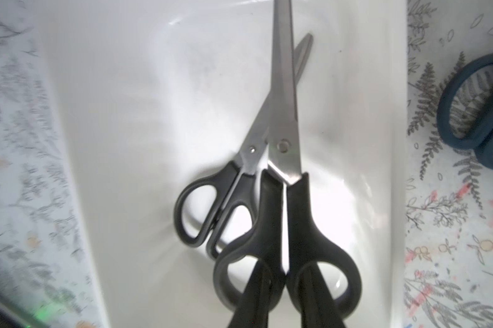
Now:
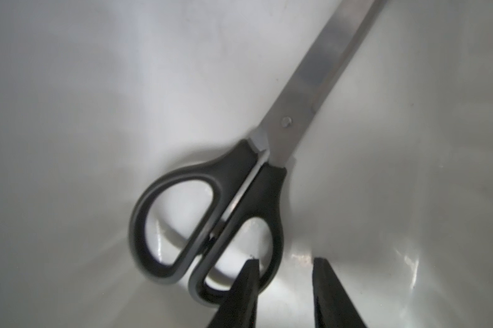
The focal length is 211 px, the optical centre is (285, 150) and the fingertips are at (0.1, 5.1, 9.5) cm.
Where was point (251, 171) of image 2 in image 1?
[236, 178]
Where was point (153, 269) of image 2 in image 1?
[185, 241]
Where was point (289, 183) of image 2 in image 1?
[256, 184]
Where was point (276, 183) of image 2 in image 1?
[251, 184]
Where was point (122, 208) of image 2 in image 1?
[166, 207]
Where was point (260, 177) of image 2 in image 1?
[241, 181]
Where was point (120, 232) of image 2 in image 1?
[167, 221]
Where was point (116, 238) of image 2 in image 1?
[164, 225]
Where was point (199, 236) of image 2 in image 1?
[209, 219]
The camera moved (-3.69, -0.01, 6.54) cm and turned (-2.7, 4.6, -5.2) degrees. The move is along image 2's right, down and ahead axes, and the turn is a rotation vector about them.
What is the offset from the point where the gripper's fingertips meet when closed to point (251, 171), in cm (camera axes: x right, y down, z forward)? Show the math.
Same point in image 1: (236, 178)
Lens distortion: small
With the camera's turn undone = (236, 178) rotated by (2.7, -4.6, 5.2) degrees = (216, 163)
Shift in x = 216 - 251 = -35 px
Pixels from centre = 216 - 285 = -69 px
Depth = (focal length × move right - pixels from centre × move ahead) / shift = (211 × (-3.69) - (-69) × 6.54) / (-35) = (-778.59 - (-451.26)) / (-35) = -327.33 / (-35) = 9.4 cm
Right of the camera = (x - centre x) × depth / focal length = (251 - 285) × 9.4 / 211 = -1.5 cm
Down from the camera = (y - centre y) × depth / focal length = (171 - 150) × 9.4 / 211 = 0.9 cm
From the fingertips = (right, down, depth) - fingertips = (-1.5, 0.9, 9.4) - (0.1, 5.1, 9.5) = (-1.6, -4.2, -0.1) cm
Between the fingers? no
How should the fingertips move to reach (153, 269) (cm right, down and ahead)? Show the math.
Same point in image 1: (185, 241)
Lens distortion: small
With the camera's turn undone = (185, 241) rotated by (2.7, -4.6, 5.2) degrees = (158, 223)
Shift in y = 223 - 269 = -46 px
Pixels from centre = 223 - 150 = 73 px
Depth = (focal length × move down - pixels from centre × move ahead) / shift = (211 × (-0.01) - 73 × 6.54) / (-46) = (-2.11 - 477.42) / (-46) = -479.53 / (-46) = 10.4 cm
Right of the camera ≈ -6.5 cm
Down from the camera ≈ 5.5 cm
From the fingertips = (right, down, depth) - fingertips = (-6.5, 5.5, 10.4) - (0.1, 5.1, 9.5) = (-6.6, 0.4, 0.9) cm
Between the fingers? no
